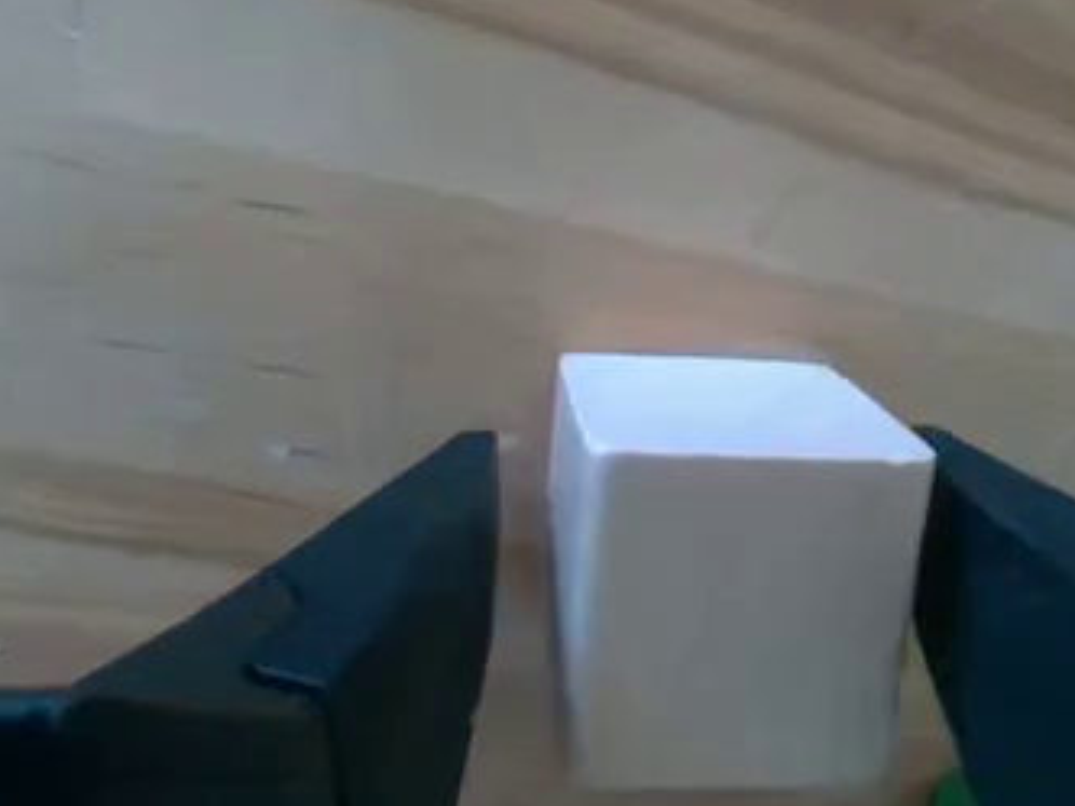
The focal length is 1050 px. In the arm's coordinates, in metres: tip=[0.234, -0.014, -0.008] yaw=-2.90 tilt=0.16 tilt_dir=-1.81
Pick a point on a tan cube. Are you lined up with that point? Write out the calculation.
Tan cube: at (736, 597)
Going straight down, the gripper lands at: (712, 468)
Error right in the image ≈ -0.002 m
Error up in the image ≈ -0.001 m
Image right, in the arm's axes = (cos(yaw), sin(yaw)) = (cos(-2.90), sin(-2.90)) = (-0.971, -0.239)
Image up, in the arm's axes = (-sin(yaw), cos(yaw)) = (0.239, -0.971)
Move = error right × image right + error up × image up = -0.002 × (-0.971, -0.239) + (-0.001) × (0.239, -0.971) = (0.002, 0.001) m
Target = tip + move = (0.234, -0.014) + (0.002, 0.001) = (0.236, -0.013) m
Length of the move = √(0.002² + 0.001²) = 0.002 m
Lined up (within 0.02 m)? 0.002 < 0.02, so yes
